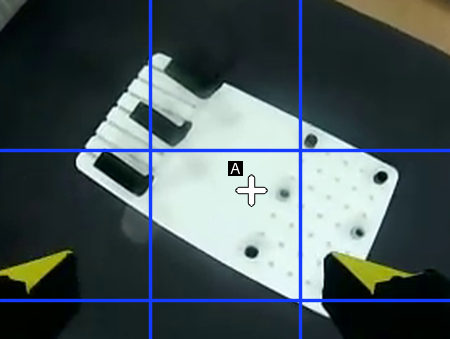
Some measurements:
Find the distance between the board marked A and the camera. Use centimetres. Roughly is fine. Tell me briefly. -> Somewhere near 31 centimeters.
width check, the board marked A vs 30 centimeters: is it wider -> No.
